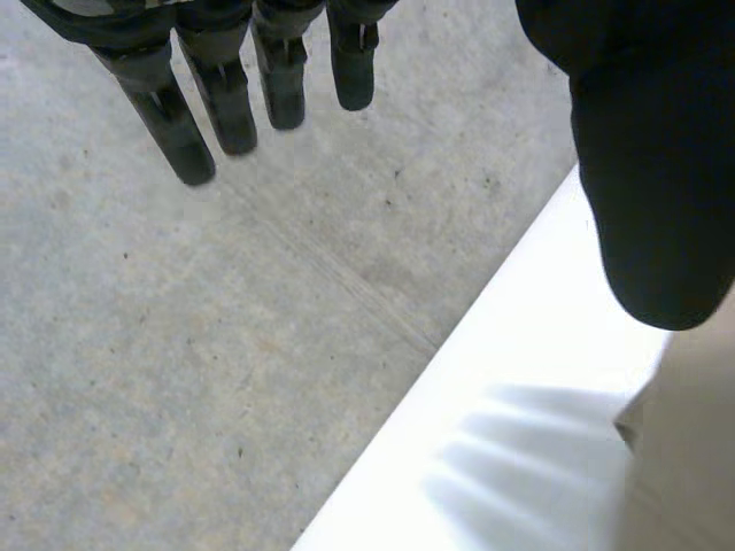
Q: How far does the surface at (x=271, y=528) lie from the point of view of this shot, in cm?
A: 44.4cm or so.
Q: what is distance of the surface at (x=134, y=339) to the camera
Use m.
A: It's 0.445m away.
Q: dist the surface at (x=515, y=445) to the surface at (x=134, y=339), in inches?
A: Somewhere around 14.5in.
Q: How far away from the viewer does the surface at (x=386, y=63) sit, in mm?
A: Looks like 563mm.
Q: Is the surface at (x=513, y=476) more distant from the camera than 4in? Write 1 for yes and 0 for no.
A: 1
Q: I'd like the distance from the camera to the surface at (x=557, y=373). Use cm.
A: Roughly 28.6cm from the viewpoint.
